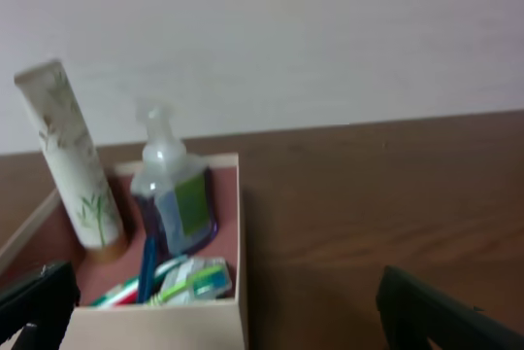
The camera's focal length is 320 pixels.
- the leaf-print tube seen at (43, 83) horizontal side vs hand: left
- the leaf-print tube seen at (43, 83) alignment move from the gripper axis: left by 6.0 in / up by 1.2 in
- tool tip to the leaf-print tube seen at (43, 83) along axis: 7.8 in
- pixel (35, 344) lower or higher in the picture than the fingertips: lower
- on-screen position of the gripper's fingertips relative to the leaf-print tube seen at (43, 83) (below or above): below
